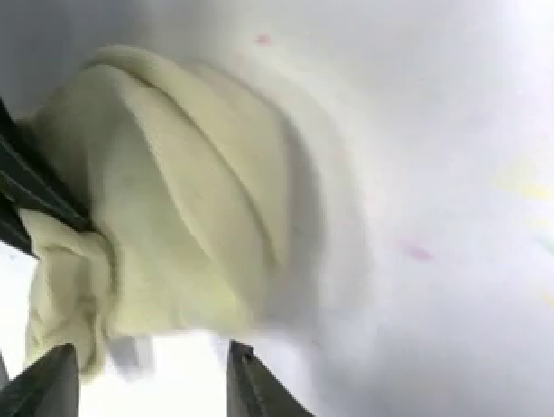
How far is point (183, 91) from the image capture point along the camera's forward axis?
164 millimetres

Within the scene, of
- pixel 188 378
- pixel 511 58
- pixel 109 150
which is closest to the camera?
pixel 511 58

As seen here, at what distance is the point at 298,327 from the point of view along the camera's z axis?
0.593 ft

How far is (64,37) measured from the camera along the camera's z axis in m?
0.199

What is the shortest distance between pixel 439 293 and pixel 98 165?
0.095 metres

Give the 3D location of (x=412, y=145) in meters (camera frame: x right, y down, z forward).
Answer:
(0.027, -0.012, 0.151)

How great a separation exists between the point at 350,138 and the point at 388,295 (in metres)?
0.036

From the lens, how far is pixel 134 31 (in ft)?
0.605

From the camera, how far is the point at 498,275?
0.148 metres

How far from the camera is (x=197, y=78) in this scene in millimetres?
169

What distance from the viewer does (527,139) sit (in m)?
0.138

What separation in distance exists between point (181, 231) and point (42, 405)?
75mm

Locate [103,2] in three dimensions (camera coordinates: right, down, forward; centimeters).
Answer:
(-4.6, -5.4, 18.7)

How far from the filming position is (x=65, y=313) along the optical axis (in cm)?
19.8

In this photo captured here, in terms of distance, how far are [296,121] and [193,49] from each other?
0.107 feet

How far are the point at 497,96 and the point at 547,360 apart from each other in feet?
0.174

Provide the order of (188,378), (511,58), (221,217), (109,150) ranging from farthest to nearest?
(188,378), (109,150), (221,217), (511,58)

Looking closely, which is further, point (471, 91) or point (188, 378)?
point (188, 378)

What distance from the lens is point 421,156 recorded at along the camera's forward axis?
0.150 metres

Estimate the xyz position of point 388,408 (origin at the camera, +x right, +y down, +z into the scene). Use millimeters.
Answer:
(27, 48, 172)

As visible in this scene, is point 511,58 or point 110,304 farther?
point 110,304

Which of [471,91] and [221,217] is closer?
[471,91]
